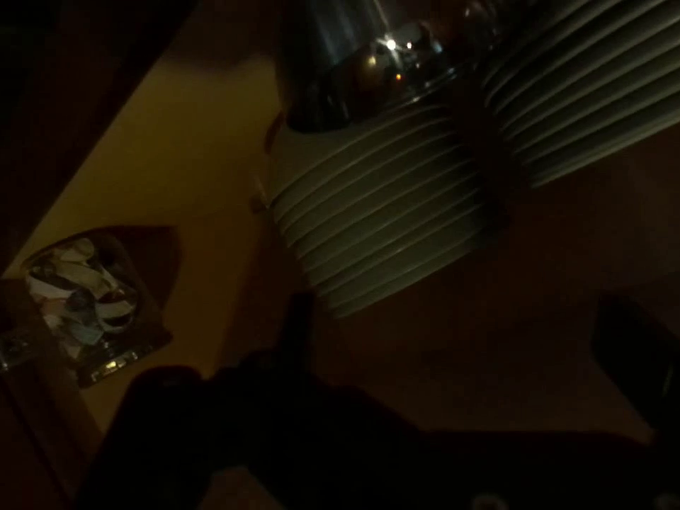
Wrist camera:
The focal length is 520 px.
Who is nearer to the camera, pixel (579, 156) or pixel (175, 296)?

pixel (579, 156)

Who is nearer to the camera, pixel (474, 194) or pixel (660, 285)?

pixel (474, 194)

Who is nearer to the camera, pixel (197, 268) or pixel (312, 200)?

pixel (312, 200)

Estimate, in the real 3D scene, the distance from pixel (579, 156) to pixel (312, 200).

It comes to 172 mm.

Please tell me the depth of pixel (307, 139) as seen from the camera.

Pixel (307, 139) sits about 355 mm away.

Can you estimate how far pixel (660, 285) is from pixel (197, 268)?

My estimate is 463 mm.

